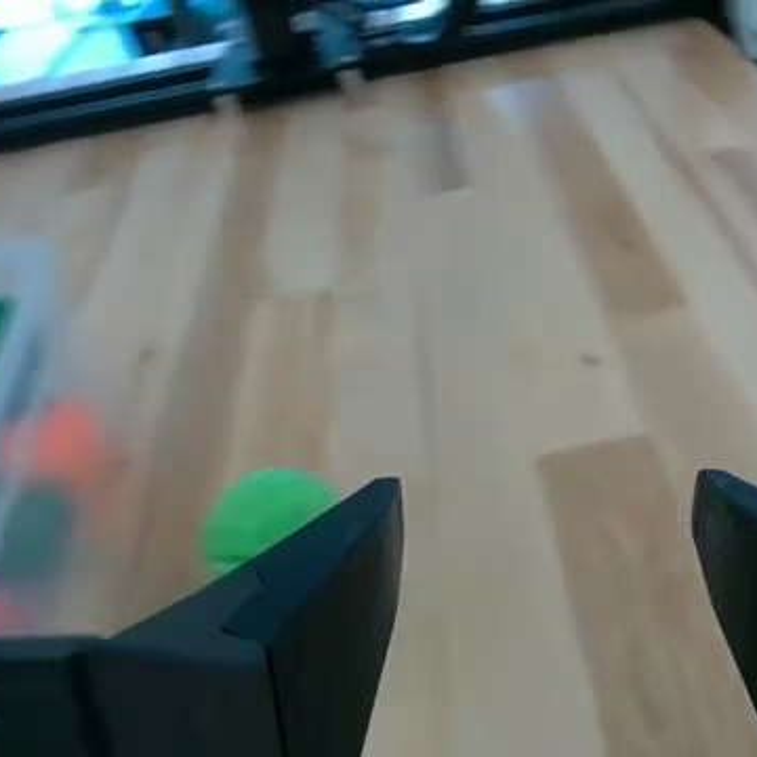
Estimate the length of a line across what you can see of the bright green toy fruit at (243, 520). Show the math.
Real size ≈ 4.1 cm
Edge pixels: (205, 546), (312, 475)
Size in the image = √((312 − 205)² + (546 − 475)²) = 128 px
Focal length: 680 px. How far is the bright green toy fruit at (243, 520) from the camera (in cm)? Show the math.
Depth = focal length × real size ÷ size in the image = 680 × 4.1 ÷ 128 = 21.8 cm
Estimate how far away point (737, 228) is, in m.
0.38
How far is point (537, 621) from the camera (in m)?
0.23
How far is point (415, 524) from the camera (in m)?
0.27
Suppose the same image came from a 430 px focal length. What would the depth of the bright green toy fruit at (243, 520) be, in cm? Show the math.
Depth = focal length × real size ÷ size in the image = 430 × 4.1 ÷ 128 = 13.8 cm
